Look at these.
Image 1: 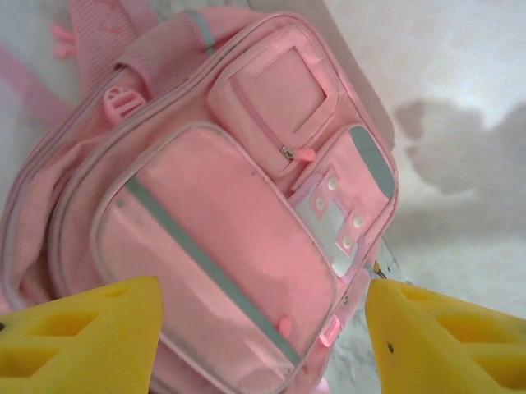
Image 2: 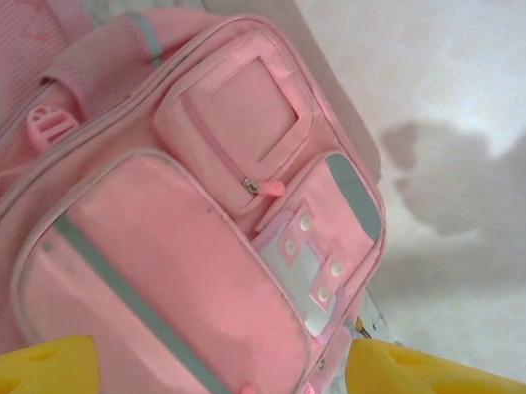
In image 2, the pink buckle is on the left.
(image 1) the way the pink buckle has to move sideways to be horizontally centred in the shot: right.
